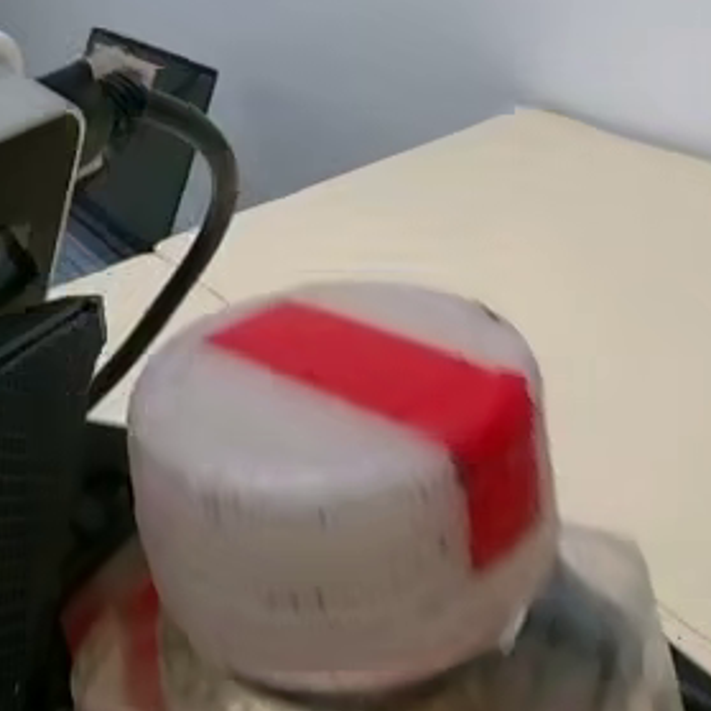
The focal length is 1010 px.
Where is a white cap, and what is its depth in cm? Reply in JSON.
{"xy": [342, 454], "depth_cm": 8.6}
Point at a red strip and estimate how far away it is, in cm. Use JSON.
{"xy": [467, 409], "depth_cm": 9.0}
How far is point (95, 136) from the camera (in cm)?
14.5
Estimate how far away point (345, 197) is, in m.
0.76
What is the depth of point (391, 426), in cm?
8.8
